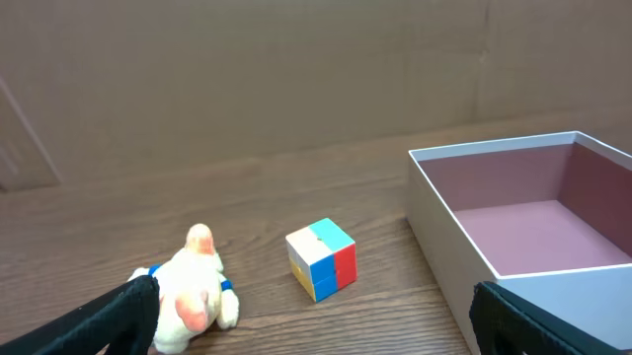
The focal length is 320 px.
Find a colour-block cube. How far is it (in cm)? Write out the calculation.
Position in the image: (321, 247)
Edge pixels: (308, 226), (339, 289)
Apparent size = sqrt((339 - 308)**2 + (289 - 226)**2) = 70 px
Real size ~ 6.6 cm
Depth = focal length * real size / apparent size = 320 * 6.6 / 70 = 30.2 cm
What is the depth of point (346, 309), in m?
0.288
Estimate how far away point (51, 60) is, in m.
0.492
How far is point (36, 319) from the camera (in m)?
0.314
